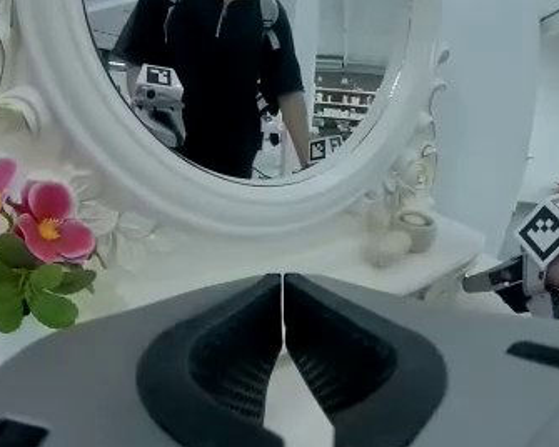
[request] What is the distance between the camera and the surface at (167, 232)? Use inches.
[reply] I'd say 9.7 in.
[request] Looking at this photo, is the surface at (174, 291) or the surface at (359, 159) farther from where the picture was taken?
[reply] The surface at (359, 159) is the farther one.
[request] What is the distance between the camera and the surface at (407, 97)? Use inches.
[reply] The depth is 12.8 in.
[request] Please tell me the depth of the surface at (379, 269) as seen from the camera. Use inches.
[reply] 12.9 in from the camera.
